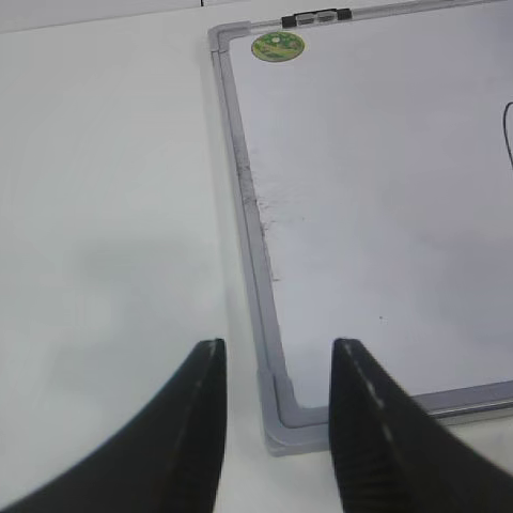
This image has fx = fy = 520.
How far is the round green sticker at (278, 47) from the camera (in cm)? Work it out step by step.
Physical size ≈ 5.3 cm
Opposite edges: (252, 47), (304, 47)
Size in the image = 304 − 252 = 52 px
Distance from the camera = focal length × physical size ÷ size in the image = 520 × 5.3 ÷ 52 = 53.0 cm
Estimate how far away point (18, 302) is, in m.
0.380
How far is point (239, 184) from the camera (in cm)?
43.2
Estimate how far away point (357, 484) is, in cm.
9.1
